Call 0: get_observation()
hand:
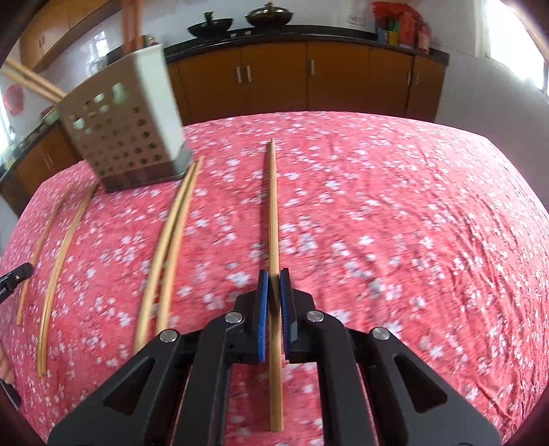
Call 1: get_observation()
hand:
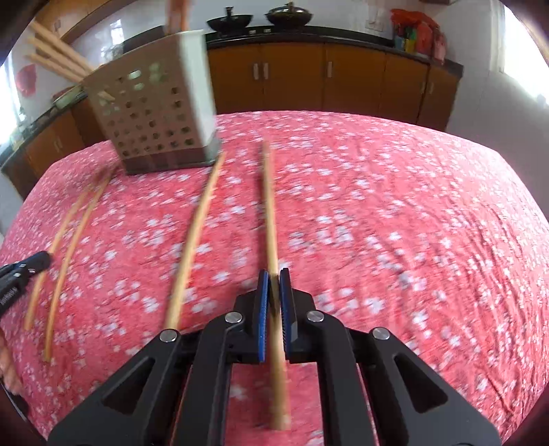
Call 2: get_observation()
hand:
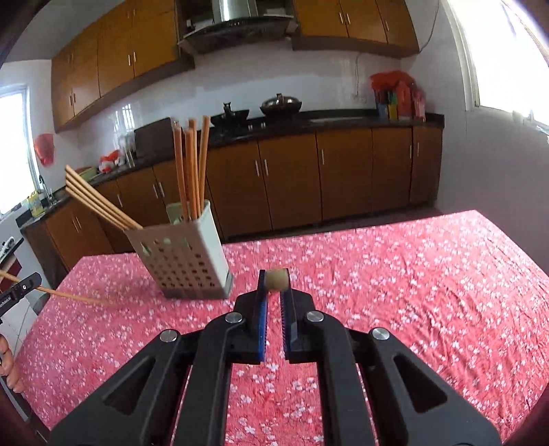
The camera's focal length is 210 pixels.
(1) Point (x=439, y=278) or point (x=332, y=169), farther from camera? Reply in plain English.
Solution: As for point (x=439, y=278) and point (x=332, y=169), the farther away is point (x=332, y=169).
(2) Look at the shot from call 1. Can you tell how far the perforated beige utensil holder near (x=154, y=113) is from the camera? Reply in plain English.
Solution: The camera sees the perforated beige utensil holder near (x=154, y=113) at a depth of 6.2 inches.
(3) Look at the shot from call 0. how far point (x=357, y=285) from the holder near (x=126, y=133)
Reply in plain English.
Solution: As the crow flies, point (x=357, y=285) to the holder near (x=126, y=133) is 9.2 inches.
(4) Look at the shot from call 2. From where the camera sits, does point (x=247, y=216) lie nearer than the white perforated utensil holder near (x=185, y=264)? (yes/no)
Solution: no
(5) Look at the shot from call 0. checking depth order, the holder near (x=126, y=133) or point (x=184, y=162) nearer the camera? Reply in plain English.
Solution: For the holder near (x=126, y=133) versus point (x=184, y=162), closer to the camera is the holder near (x=126, y=133).
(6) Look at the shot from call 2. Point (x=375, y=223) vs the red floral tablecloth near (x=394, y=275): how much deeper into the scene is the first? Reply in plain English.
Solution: Point (x=375, y=223) is farther from the camera than the red floral tablecloth near (x=394, y=275) by 47.0 inches.
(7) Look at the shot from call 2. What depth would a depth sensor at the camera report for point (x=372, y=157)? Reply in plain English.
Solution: The estimated depth of point (x=372, y=157) from the camera is 51.8 inches.
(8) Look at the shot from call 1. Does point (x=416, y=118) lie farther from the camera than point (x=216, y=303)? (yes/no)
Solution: yes
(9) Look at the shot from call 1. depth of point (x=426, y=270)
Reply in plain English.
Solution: Point (x=426, y=270) lies at roughly 4.8 inches from the camera.
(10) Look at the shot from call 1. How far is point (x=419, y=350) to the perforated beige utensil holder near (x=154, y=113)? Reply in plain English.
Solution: Taking depth into account, point (x=419, y=350) and the perforated beige utensil holder near (x=154, y=113) are 10.9 inches apart.
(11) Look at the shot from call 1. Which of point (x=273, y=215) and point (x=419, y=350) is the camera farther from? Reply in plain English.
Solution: Given point (x=273, y=215) and point (x=419, y=350), the farther one from the lens is point (x=273, y=215).
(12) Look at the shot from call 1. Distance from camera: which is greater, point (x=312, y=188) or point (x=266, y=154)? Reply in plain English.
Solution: Of point (x=312, y=188) and point (x=266, y=154), the one sitting further away is point (x=266, y=154).
